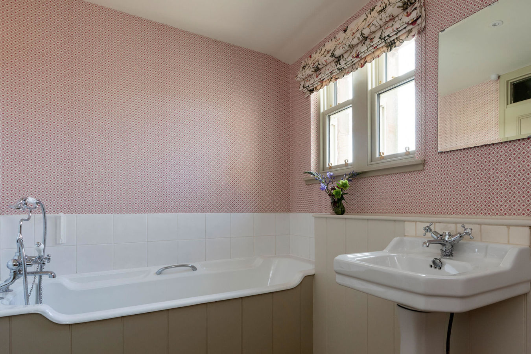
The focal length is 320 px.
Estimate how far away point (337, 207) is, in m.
2.320
